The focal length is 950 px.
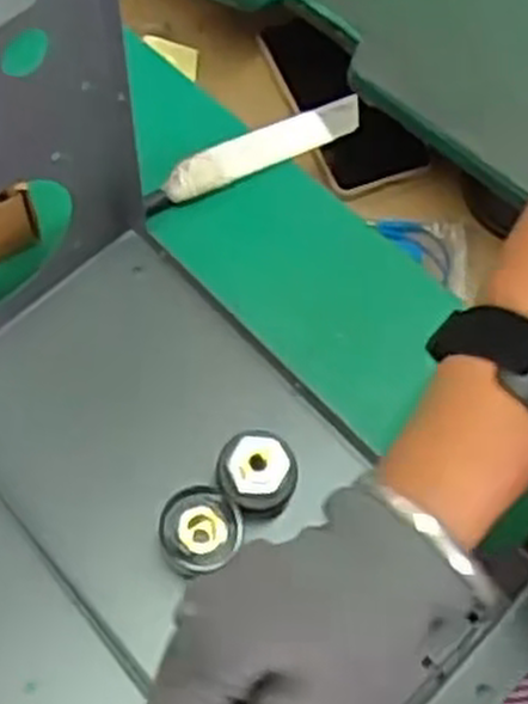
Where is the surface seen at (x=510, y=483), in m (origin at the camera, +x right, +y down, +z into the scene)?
(0.080, 0.042, 0.332)

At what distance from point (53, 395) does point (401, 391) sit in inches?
7.19

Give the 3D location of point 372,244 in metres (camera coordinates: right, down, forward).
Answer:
(0.062, -0.063, 0.554)

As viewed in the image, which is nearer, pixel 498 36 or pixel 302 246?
pixel 302 246

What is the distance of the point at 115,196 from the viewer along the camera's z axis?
1.657 feet

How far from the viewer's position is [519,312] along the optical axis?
352 millimetres

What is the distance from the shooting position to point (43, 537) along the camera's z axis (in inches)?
19.55

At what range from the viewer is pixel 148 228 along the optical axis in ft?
1.731

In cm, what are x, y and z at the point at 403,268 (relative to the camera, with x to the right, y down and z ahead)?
(7.8, -4.8, 54.8)

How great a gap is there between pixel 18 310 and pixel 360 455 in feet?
0.630

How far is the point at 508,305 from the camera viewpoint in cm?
35.4

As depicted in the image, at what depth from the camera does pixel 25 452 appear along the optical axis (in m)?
0.502

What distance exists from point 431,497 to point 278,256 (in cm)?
23.6

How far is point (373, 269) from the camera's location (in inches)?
21.43

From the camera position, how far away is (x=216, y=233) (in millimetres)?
536

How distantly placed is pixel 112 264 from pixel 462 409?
0.245 meters

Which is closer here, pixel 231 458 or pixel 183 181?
pixel 231 458

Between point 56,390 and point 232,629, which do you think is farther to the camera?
point 56,390

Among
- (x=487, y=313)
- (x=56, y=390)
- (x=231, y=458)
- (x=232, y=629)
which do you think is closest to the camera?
(x=232, y=629)

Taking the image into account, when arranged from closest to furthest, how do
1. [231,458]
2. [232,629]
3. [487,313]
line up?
[232,629] < [487,313] < [231,458]

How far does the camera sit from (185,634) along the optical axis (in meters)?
0.307

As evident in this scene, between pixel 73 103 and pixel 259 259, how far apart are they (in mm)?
162

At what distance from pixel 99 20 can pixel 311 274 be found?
0.680 ft
